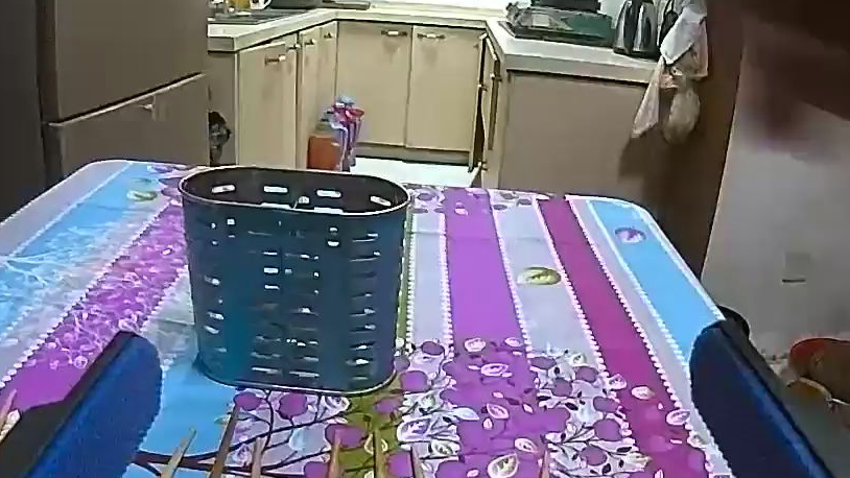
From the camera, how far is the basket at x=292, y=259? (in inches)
15.6 in.
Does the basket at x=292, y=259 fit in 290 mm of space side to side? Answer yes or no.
Yes.
